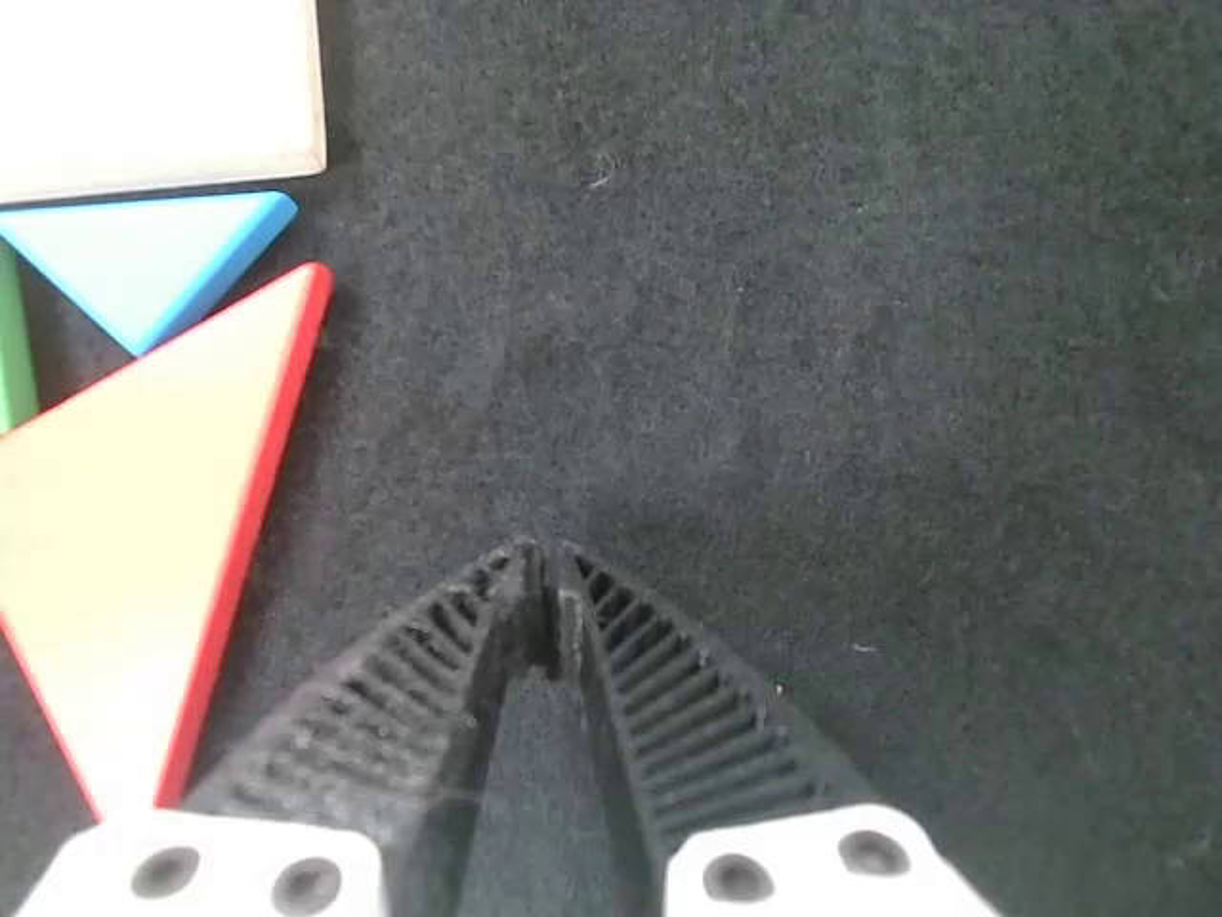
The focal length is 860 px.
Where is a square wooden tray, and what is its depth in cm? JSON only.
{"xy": [153, 96], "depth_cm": 14.1}
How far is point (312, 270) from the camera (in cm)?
13.5
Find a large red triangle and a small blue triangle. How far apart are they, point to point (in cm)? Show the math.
Large red triangle: pixel (132, 518), depth ≈ 13.4 cm
Small blue triangle: pixel (144, 260), depth ≈ 13.5 cm
Difference across the image ≈ 4.0 cm
Depth difference = 13.5 - 13.4 = 0.1 cm
Straight-line distance = √(difference across the image² + depth difference²) = √(4.0² + 0.1²) = 4.0 cm
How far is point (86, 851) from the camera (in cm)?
7.1
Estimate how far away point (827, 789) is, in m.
0.081
